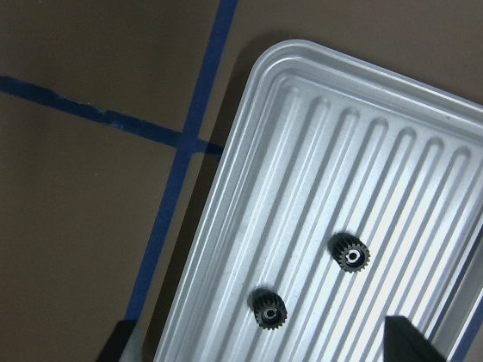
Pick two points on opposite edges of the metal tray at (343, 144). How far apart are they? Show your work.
Actual size ≈ 20.2 cm
Edges: (206, 206), (478, 300)
Size in the image = √((478 - 206)² + (300 - 206)²) = 288 px
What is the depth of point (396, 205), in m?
0.266
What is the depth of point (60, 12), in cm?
22.8
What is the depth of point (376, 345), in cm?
28.8
